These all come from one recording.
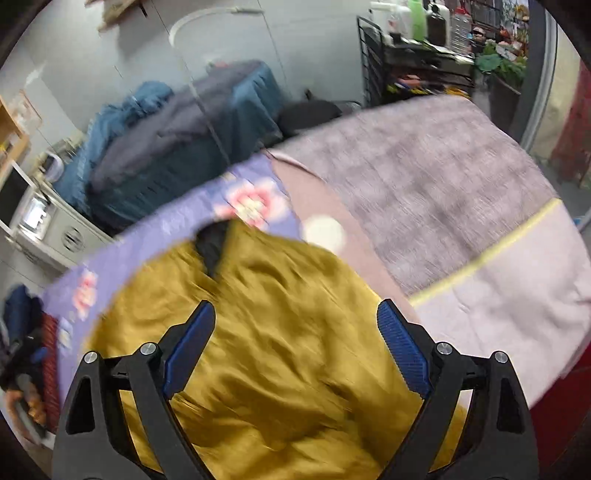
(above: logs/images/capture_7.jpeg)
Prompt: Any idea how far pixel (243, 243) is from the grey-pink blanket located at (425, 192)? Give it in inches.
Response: 11.2 in

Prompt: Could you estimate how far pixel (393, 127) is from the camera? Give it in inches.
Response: 14.7 in

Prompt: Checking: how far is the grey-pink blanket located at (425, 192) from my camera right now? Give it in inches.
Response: 11.8 in

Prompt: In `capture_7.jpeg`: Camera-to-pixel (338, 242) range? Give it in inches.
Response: 13.1 in

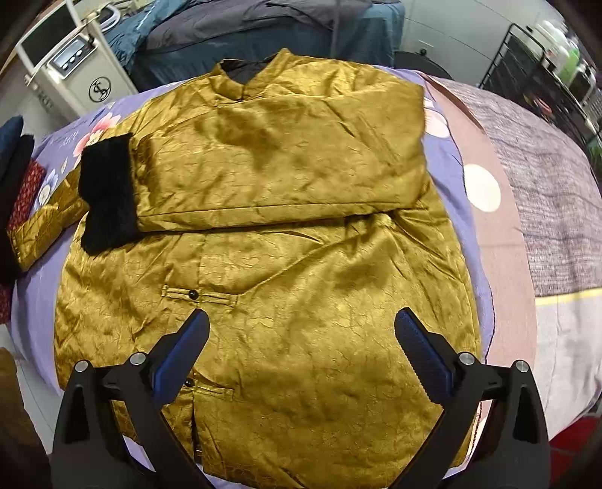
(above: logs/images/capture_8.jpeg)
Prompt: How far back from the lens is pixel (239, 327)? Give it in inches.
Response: 7.4 in

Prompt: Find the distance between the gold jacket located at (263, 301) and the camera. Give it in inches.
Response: 7.7 in

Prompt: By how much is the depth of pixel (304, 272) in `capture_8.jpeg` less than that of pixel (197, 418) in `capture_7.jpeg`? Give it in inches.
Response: 1.3 in

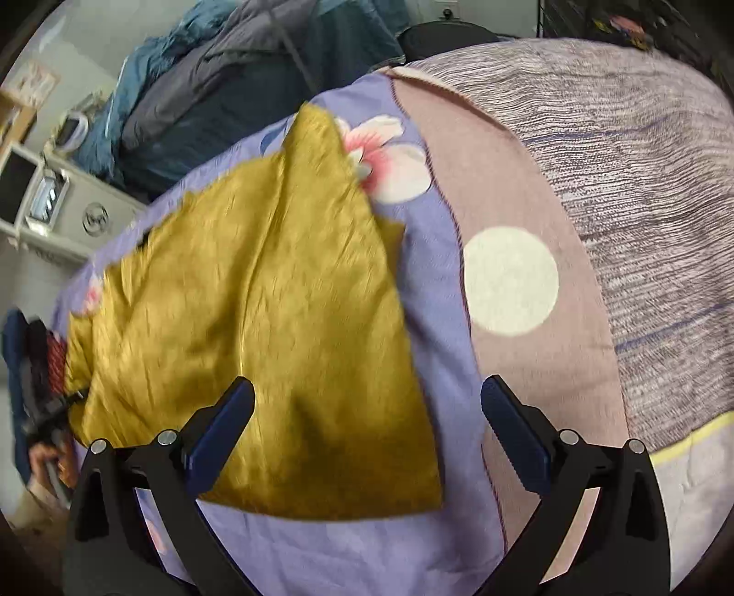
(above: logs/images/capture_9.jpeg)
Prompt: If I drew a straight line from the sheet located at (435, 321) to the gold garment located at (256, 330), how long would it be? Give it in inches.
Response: 4.4 in

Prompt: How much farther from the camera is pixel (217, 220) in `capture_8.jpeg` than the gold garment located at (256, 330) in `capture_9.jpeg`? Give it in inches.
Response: 2.2 in

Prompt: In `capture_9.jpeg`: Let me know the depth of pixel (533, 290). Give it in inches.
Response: 6.2 in

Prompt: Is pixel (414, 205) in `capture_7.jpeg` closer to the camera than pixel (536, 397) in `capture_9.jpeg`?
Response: nope

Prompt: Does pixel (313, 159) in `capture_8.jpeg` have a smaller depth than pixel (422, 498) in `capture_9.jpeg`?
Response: nope

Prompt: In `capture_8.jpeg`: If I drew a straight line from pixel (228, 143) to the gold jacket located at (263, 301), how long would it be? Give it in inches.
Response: 6.6 in

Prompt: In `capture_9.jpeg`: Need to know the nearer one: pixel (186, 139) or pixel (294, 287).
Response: pixel (294, 287)

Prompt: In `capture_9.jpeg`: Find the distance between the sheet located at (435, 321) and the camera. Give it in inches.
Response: 7.0 in

